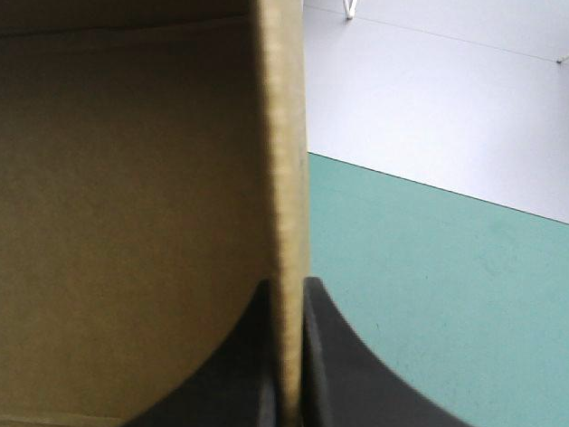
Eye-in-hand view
The range from the camera to the point at <88, 210> is 19.0 cm.
The photo places the point at <491, 176> at a depth of 78.4 cm.
Measured from the camera, the point at <214, 372> is 7.7 cm away.
Comparing how far the point at <437, 415> and the point at <431, 323> are from the camera, the farther is the point at <431, 323>.
